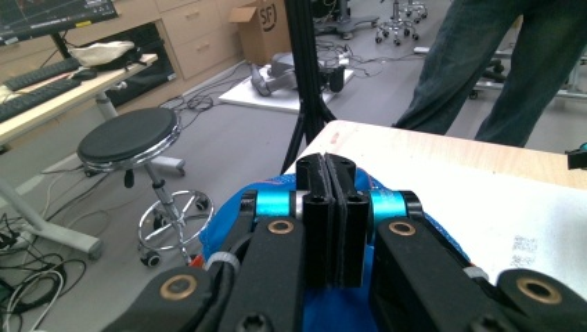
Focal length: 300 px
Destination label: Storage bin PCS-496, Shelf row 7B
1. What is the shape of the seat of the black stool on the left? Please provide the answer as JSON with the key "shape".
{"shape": "round"}
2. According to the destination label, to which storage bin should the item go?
Storage bin PCS-496.
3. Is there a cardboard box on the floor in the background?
Yes, there is.
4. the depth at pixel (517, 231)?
38.4 cm.
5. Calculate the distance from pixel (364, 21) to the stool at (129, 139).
303.8 cm.
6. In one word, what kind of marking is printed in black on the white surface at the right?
Code
